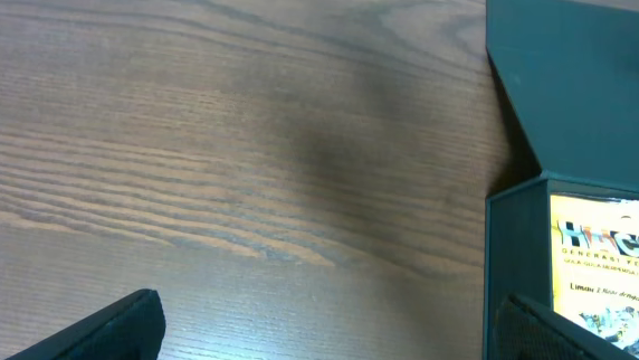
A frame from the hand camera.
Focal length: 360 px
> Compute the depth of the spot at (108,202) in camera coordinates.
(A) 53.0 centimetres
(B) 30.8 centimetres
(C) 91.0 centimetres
B
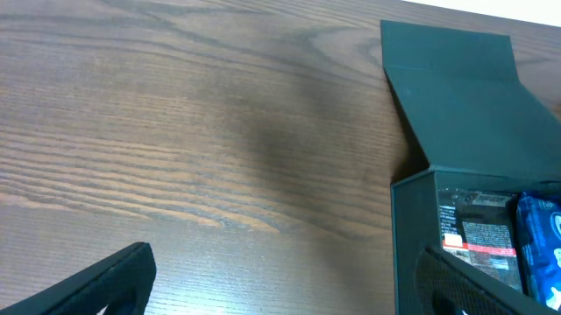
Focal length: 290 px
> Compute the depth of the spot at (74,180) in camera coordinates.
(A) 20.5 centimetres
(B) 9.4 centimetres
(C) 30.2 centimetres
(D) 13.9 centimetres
C
